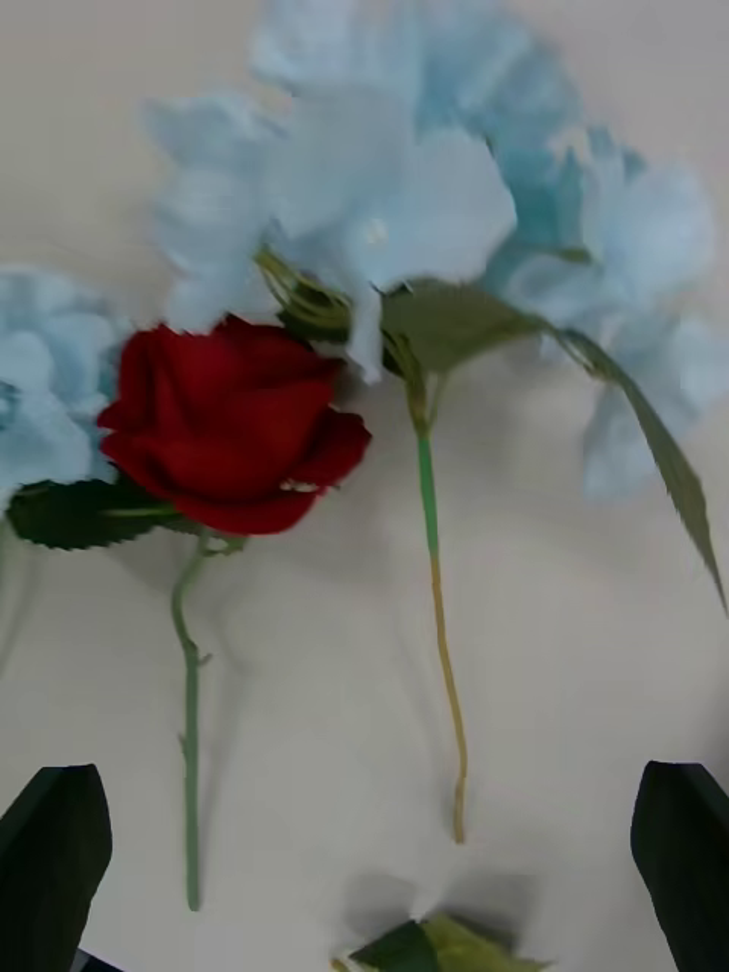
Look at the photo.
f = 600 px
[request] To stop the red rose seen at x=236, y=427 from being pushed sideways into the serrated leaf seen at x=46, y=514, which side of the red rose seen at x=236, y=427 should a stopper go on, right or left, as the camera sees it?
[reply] left
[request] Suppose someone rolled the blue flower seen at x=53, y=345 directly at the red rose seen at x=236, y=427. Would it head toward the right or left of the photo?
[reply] right
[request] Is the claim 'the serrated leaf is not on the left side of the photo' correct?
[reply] no
